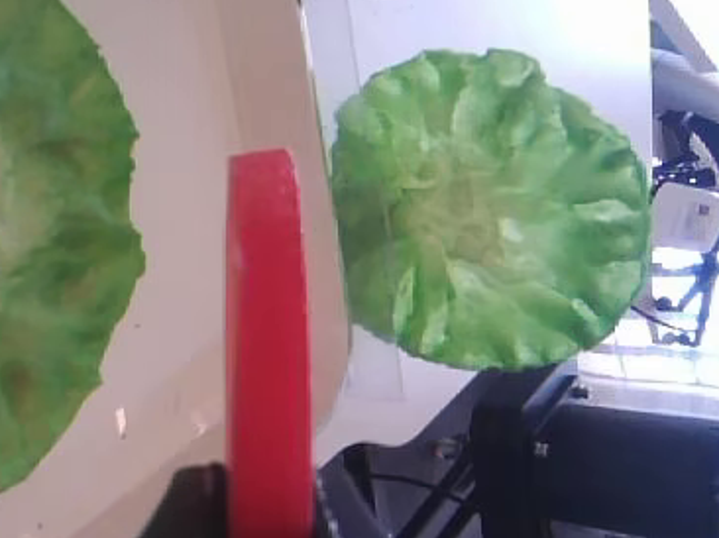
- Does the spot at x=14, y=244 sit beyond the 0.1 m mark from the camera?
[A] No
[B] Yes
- B
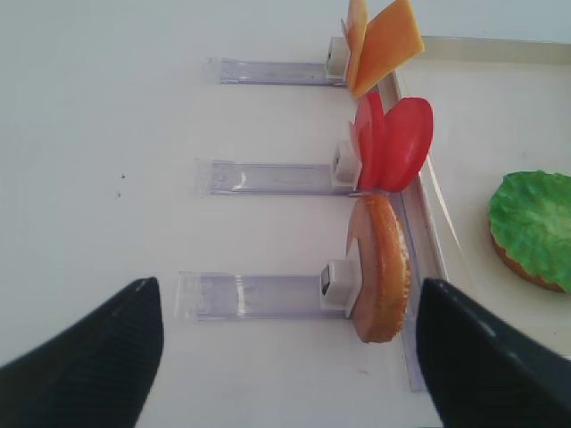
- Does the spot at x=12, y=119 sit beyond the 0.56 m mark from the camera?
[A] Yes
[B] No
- B
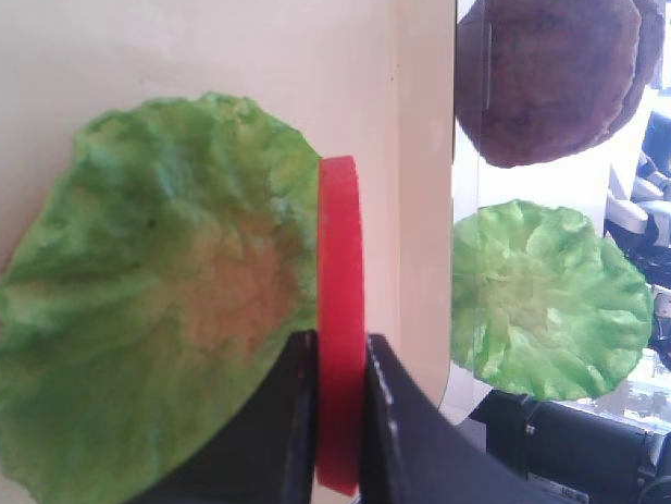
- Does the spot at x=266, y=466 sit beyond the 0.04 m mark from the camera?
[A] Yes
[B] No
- A
